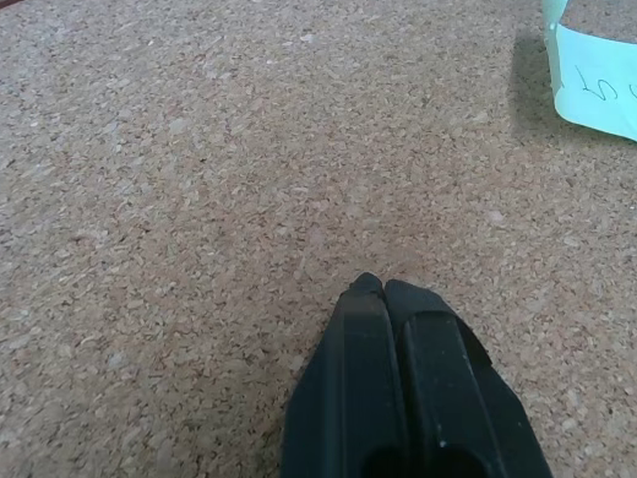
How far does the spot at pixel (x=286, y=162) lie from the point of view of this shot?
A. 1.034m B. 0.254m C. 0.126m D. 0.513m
C
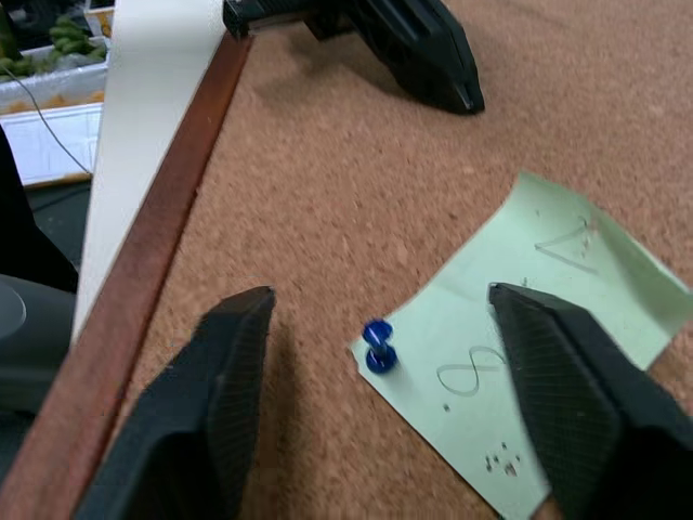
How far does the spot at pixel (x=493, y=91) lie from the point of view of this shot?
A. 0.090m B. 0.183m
B
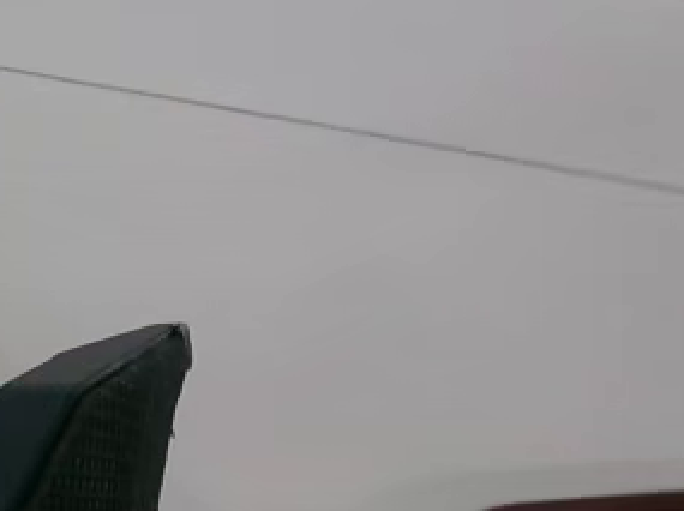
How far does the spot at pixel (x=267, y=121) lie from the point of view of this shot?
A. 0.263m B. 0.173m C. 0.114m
A
